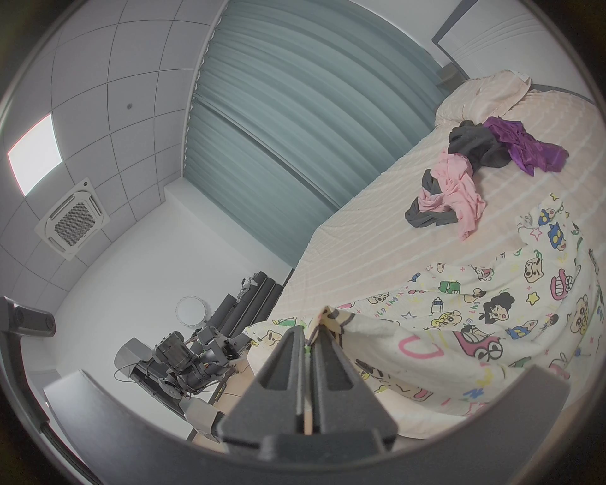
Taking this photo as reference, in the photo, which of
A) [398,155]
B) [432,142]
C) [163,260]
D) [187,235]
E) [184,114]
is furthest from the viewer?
[187,235]

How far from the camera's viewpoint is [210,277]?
2.56 metres

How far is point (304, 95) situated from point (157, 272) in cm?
319.5

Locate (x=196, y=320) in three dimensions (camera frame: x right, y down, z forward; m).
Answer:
(-1.647, 1.197, 2.123)

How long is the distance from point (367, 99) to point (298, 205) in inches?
54.76

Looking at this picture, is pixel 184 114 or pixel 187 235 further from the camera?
pixel 187 235

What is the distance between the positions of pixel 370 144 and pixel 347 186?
19.45 inches

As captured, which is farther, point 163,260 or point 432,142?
point 163,260

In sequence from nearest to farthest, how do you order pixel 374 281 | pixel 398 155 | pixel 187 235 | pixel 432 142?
pixel 374 281 → pixel 432 142 → pixel 398 155 → pixel 187 235

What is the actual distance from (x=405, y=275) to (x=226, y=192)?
272.6cm

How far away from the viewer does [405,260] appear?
44.2 cm

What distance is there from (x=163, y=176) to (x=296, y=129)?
2.51 m

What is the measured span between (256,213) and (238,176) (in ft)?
2.09

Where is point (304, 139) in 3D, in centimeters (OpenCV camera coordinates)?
(1.9, -106.2, 150.1)

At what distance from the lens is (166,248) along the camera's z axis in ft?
7.76

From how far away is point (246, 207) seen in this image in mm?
2494

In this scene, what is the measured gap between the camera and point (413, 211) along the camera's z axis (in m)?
0.52

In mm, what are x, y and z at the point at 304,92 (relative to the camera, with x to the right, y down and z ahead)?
(17, -1398, 1186)

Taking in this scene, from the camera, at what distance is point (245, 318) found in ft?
7.43

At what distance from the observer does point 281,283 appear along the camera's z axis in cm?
283.7

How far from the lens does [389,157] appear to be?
129.3 cm

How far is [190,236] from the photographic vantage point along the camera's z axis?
2670 mm
